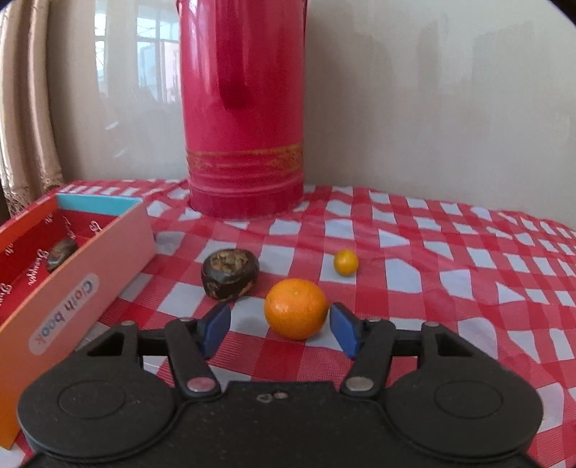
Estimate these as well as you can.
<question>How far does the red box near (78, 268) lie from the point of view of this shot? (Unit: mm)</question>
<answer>144 mm</answer>
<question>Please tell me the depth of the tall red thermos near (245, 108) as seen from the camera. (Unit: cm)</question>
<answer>23.3 cm</answer>
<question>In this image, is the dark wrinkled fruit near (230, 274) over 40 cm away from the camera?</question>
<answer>no</answer>
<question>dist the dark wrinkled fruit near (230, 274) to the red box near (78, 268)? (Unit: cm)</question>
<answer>11.1 cm</answer>
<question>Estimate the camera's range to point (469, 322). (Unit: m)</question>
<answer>0.158 m</answer>
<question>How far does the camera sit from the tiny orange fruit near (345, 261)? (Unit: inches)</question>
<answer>8.2 in</answer>
